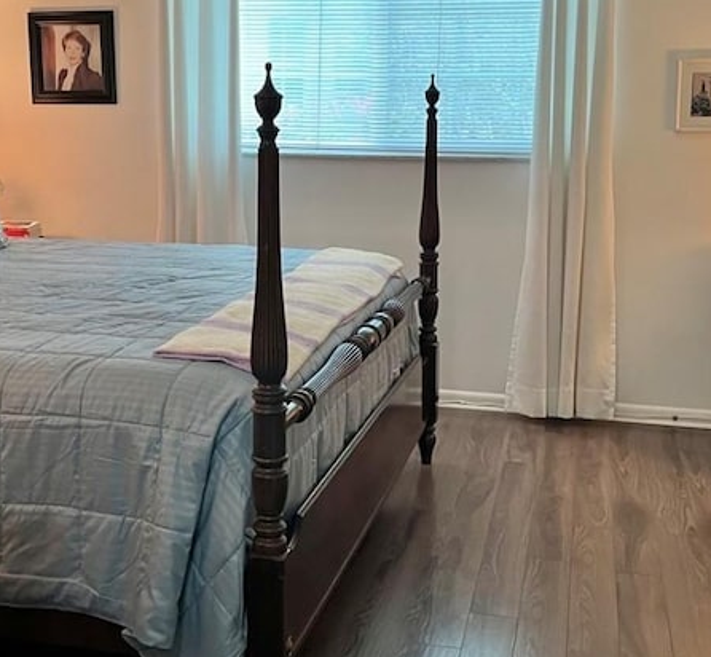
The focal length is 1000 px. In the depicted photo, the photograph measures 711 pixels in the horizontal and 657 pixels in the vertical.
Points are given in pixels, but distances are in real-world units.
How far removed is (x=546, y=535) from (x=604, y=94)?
194 cm

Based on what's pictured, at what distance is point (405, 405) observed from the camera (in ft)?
11.1

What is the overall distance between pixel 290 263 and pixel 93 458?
1.43m

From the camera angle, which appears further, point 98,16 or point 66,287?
point 98,16

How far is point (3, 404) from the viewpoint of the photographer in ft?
7.14

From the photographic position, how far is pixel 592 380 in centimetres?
446

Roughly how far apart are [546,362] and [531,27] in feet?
4.84

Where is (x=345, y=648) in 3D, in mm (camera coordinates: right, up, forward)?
(-27, -819, 2619)

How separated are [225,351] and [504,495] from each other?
5.67 ft

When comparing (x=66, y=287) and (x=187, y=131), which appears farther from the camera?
(x=187, y=131)

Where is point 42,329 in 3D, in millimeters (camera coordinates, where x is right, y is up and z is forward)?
(-777, -2, 2480)

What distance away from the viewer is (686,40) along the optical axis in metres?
4.21

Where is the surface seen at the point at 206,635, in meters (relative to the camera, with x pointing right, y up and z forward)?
(-0.31, -0.63, 2.09)

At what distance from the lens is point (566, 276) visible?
14.3 ft

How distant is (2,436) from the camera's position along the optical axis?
218cm

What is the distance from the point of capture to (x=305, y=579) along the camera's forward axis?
2271mm

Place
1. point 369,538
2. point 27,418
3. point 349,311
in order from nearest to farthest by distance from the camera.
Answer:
1. point 27,418
2. point 349,311
3. point 369,538

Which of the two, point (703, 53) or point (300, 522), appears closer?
point (300, 522)

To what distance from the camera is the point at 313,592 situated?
7.69ft

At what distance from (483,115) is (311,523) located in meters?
2.69

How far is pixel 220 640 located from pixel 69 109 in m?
3.47

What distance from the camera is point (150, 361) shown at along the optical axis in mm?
2221

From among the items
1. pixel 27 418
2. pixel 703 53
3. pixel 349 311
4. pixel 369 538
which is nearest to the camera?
pixel 27 418
